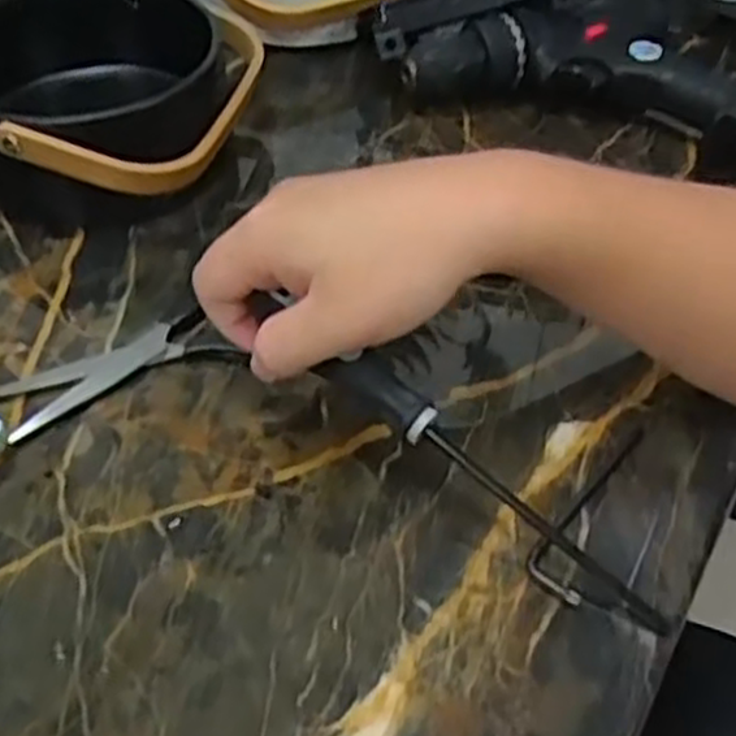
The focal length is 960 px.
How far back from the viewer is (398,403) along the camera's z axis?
38.5 centimetres

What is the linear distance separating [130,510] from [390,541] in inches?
4.29

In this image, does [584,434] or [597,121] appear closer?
[584,434]

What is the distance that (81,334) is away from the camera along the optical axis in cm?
47.6

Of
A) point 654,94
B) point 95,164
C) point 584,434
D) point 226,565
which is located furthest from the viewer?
point 654,94

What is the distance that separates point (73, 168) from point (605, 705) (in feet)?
1.144

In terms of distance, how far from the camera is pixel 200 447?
0.429 metres

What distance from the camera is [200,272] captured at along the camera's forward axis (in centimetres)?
40.0

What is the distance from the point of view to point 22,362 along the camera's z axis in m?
0.466

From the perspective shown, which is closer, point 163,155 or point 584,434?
point 584,434

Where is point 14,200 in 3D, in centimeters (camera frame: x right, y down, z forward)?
(-19.0, -9.0, 53.0)

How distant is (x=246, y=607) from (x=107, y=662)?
0.053 metres

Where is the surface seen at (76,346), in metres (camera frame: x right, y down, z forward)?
(-0.139, -0.010, 0.471)

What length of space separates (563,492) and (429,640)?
9.1 centimetres

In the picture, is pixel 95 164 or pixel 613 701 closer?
pixel 613 701

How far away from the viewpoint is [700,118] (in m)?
0.582

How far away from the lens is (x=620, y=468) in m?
0.422

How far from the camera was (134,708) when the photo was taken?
1.154 feet

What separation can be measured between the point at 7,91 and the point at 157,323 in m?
0.206

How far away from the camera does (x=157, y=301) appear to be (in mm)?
496

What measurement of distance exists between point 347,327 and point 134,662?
0.483 ft

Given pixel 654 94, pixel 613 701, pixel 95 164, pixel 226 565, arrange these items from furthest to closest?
pixel 654 94, pixel 95 164, pixel 226 565, pixel 613 701

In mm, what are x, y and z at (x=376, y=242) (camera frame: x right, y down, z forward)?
(3, -46, 355)
